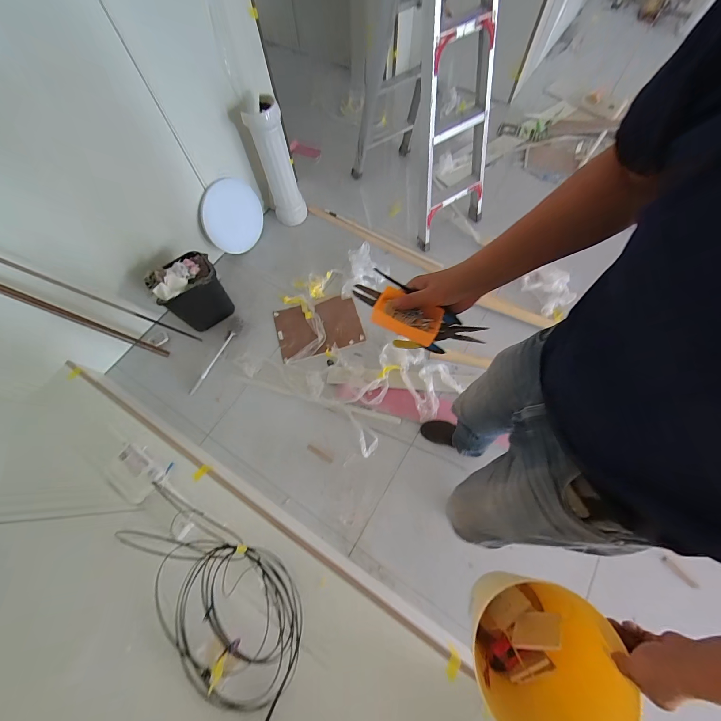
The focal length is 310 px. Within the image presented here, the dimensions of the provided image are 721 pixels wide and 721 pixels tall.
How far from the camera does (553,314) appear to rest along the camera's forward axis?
1382mm

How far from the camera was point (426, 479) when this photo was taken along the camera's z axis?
1277mm

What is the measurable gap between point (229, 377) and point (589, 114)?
2.130 metres

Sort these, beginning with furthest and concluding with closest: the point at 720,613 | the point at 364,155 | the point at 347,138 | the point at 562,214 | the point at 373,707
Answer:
the point at 347,138 → the point at 364,155 → the point at 720,613 → the point at 373,707 → the point at 562,214

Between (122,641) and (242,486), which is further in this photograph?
(242,486)

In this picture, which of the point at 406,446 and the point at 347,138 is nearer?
the point at 406,446

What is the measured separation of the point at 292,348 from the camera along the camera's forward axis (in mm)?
1463

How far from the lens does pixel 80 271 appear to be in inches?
43.35

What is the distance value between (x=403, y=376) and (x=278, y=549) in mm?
815

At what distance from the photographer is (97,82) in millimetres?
1043

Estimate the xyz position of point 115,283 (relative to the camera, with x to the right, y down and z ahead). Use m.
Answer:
(-0.955, -0.300, 1.199)

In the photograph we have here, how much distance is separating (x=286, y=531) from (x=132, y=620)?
0.570 meters

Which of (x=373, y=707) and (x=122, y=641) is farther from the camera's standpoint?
(x=373, y=707)

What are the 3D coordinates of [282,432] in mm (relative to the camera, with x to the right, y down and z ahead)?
(-337, 312, 1341)

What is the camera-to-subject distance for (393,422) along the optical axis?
1342 millimetres

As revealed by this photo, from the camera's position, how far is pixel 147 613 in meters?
0.631

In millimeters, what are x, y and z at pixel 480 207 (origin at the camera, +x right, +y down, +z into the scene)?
(577, -739, 1486)

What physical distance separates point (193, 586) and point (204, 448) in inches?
25.39

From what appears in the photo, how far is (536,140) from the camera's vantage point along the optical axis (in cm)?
152.0

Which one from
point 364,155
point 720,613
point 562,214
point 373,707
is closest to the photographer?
point 562,214

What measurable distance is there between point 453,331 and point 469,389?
39.4cm

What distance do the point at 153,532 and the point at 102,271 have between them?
968 mm

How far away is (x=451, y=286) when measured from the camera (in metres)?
0.439
